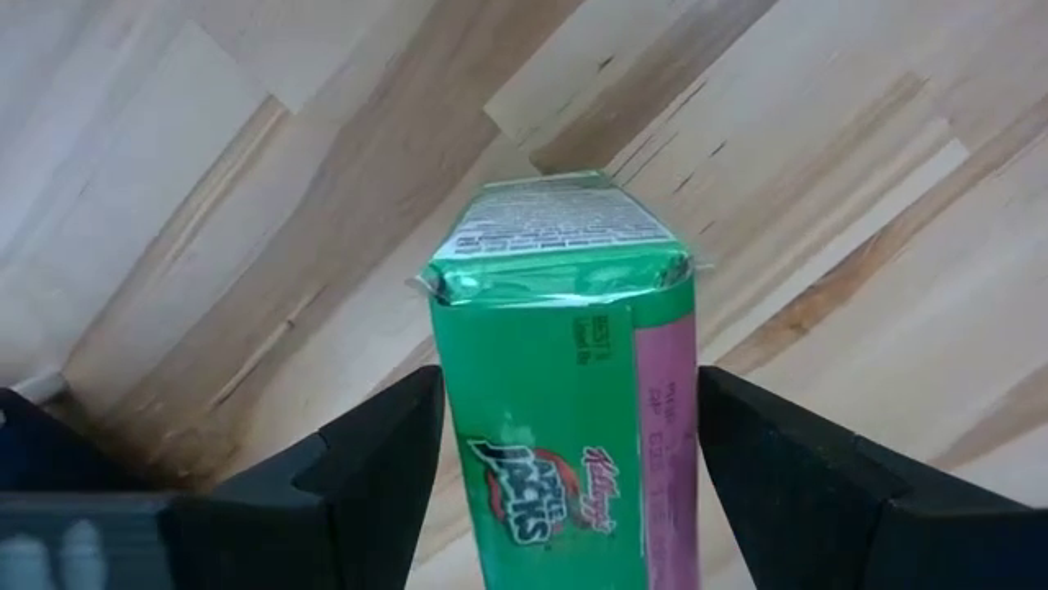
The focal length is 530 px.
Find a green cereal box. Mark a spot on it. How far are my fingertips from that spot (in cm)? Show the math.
Where the fingertips would meet: at (576, 392), depth ≈ 11.0 cm
Green cereal box: at (559, 276), depth ≈ 7.5 cm
Forward = object depth - fingertip depth = 7.5 - 11.0 = -3.5 cm
Right of the fingertips ≈ -0.6 cm
Down from the fingertips ≈ -2.2 cm
Total distance = √(forward² + right² + down²) = √((-3.5)² + (-0.6)² + (-2.2)²) = 4.2 cm
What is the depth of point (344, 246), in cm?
20.0
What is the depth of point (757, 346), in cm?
21.2
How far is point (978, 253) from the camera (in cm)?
19.9
